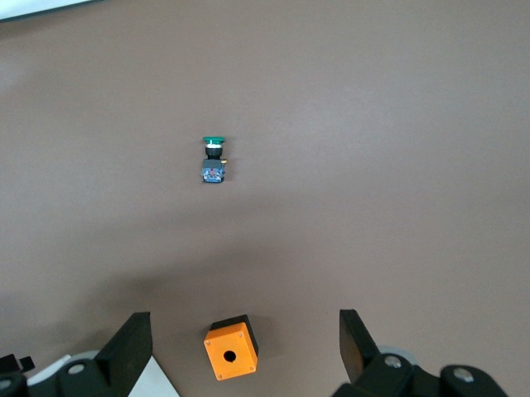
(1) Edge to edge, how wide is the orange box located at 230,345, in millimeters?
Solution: 86 mm
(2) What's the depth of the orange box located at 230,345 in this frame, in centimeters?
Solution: 55.2 cm
